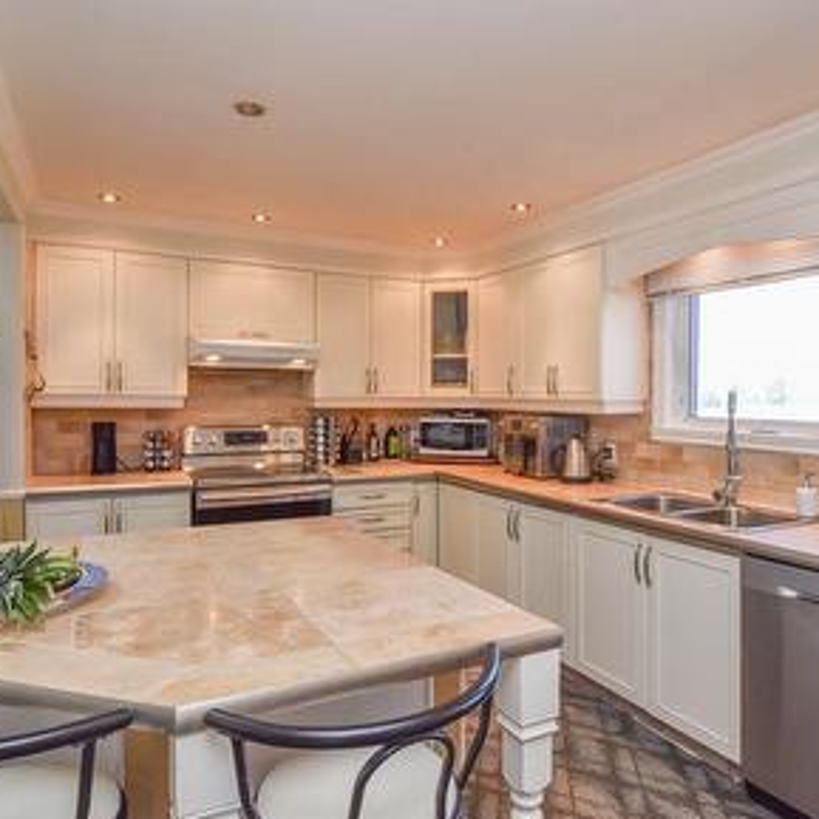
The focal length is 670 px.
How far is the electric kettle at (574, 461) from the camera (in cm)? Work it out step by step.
Opposite edges: (577, 434), (575, 482)
Real span ≈ 25.5 cm
Apparent span = √((577 - 575)² + (482 - 434)²) = 48 px
Distance = focal length · real span / apparent span = 670 · 25.5 / 48 = 355.9 cm
